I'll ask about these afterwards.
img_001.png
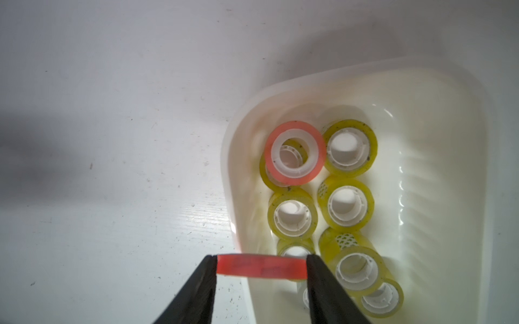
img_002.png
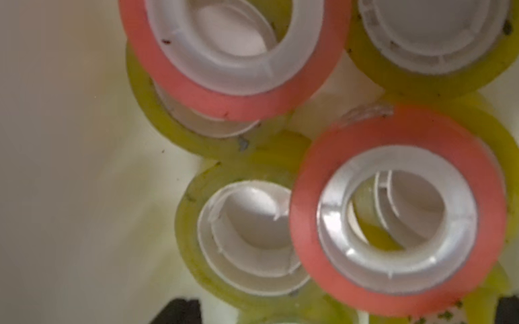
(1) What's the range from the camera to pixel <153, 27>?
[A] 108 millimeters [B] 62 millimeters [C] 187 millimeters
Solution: A
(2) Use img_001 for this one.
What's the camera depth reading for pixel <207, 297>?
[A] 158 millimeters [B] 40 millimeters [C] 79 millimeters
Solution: C
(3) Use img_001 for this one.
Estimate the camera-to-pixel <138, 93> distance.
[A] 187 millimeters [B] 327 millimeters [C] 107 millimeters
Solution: A
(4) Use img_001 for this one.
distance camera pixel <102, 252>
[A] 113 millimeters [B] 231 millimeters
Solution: B
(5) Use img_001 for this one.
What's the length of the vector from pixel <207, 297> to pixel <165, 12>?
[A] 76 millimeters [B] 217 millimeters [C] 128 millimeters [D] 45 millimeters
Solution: B
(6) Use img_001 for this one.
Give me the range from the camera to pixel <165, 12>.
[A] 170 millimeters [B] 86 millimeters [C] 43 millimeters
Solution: A
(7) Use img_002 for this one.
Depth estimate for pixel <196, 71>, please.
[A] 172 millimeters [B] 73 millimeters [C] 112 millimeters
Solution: C
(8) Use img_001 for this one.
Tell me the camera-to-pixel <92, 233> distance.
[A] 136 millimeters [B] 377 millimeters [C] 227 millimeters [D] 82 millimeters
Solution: C
